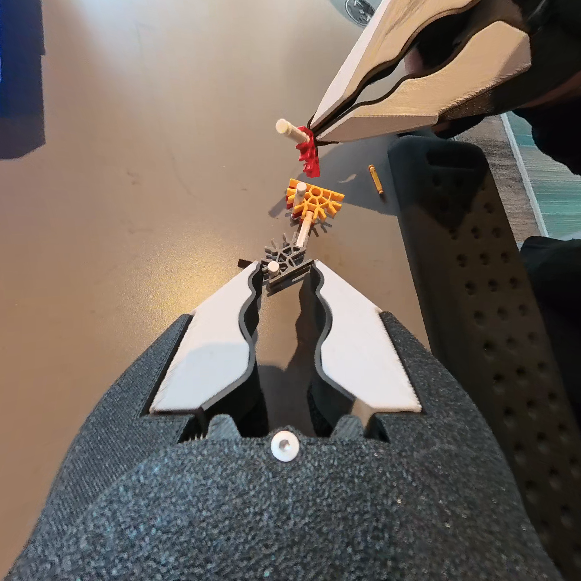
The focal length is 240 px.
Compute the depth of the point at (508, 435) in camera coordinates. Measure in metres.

0.159 meters

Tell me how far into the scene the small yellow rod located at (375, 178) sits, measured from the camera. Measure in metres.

0.199 meters

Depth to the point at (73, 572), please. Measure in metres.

0.037 meters

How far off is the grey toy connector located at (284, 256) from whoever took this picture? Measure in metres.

0.143 meters

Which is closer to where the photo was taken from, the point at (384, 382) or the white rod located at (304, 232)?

the point at (384, 382)

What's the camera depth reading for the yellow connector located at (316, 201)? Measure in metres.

0.157 meters

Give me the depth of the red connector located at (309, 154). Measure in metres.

0.141 meters

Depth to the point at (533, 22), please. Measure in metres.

0.109 meters

